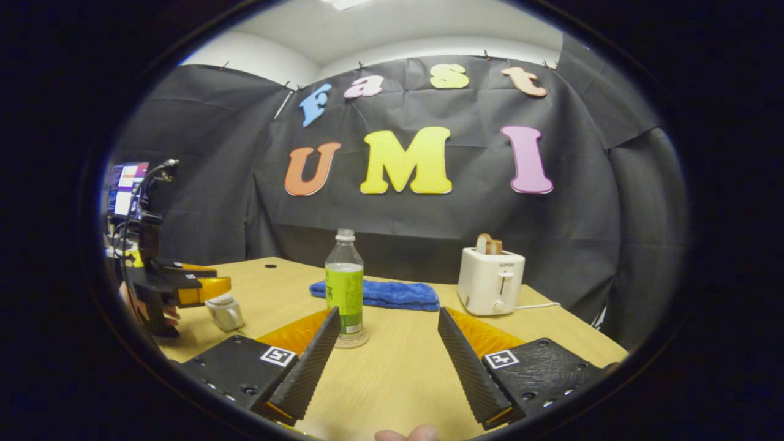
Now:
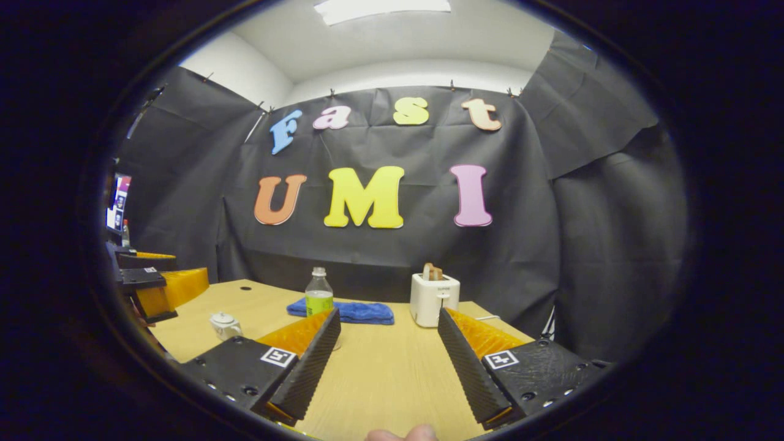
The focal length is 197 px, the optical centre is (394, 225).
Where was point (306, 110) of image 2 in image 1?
[335, 84]
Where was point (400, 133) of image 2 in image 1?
[441, 96]
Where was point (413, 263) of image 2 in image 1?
[465, 235]
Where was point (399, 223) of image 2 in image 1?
[447, 187]
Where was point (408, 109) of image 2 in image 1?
[445, 74]
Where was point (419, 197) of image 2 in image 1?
[469, 159]
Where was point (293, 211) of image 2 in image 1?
[326, 179]
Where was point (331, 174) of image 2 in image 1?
[367, 138]
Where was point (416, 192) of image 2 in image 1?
[465, 154]
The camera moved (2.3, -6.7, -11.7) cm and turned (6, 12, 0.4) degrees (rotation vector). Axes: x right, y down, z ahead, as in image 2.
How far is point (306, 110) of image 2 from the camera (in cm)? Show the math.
In image 1: (335, 84)
Lens distortion: too large to triangulate
Depth ≈ 112.8 cm
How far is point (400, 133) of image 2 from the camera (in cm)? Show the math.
In image 1: (441, 96)
Lens distortion: too large to triangulate
Depth ≈ 95.6 cm
